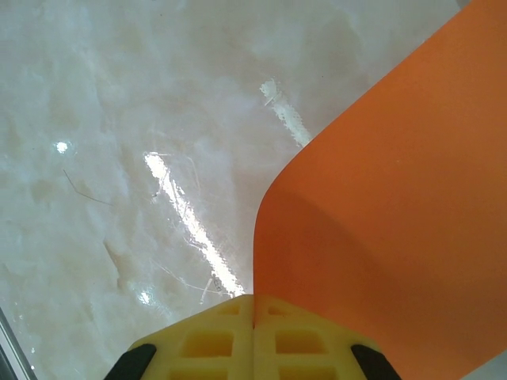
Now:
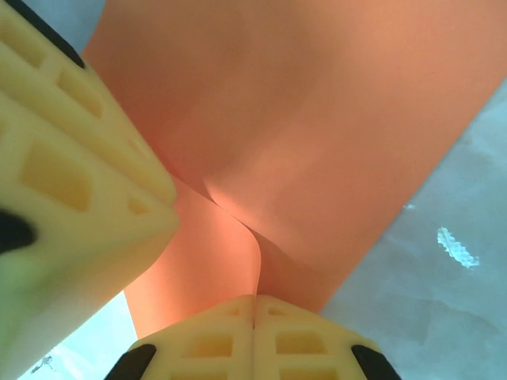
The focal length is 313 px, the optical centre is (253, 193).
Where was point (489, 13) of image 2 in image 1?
out of view
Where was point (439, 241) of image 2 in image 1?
out of view
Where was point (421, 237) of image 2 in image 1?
out of view
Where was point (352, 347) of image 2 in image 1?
on the gripper
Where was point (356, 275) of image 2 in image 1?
out of view
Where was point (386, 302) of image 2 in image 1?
out of view
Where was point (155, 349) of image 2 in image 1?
on the gripper
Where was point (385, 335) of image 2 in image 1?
out of view
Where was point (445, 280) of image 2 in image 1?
out of view
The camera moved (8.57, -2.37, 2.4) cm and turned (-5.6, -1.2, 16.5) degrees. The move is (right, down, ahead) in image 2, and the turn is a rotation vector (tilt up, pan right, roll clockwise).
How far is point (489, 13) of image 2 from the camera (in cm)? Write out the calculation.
In image 1: out of view, so can't triangulate
Depth by eye ~ 6.5 cm
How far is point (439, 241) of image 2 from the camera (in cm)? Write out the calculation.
In image 1: out of view, so can't triangulate
Depth by eye ~ 7.7 cm
